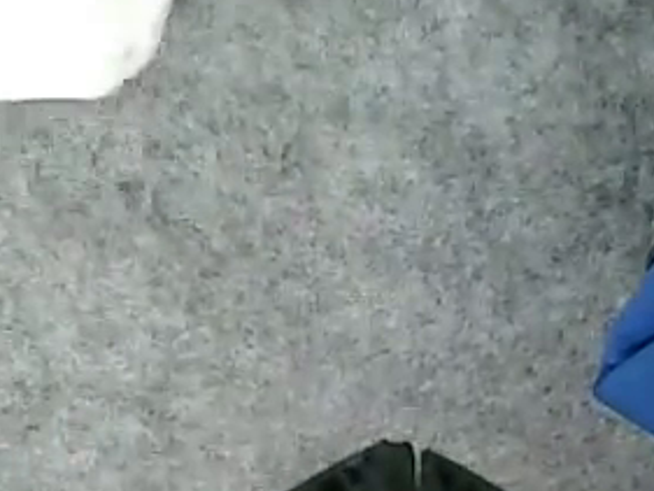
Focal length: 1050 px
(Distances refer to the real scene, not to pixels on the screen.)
Please compute the straight-line distance between pixel (545, 319) and pixel (357, 63). 6.5 centimetres
What is the depth value of pixel (315, 124)? 20.9 centimetres
From the camera, how far is pixel (38, 236)? 22.8 centimetres
Range to pixel (226, 459)? 24.1 centimetres
Which is closest to the camera between pixel (357, 63) and pixel (650, 347)? pixel (650, 347)
